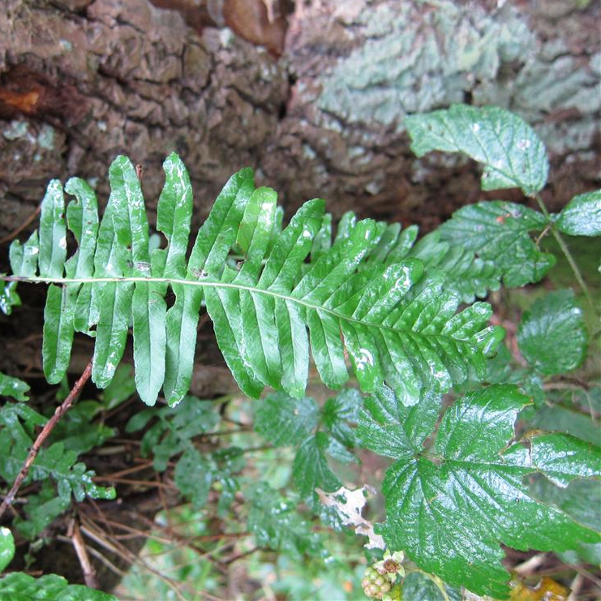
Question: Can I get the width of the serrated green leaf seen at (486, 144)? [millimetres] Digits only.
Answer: 43

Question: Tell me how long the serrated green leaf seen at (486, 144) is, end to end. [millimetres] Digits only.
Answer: 78

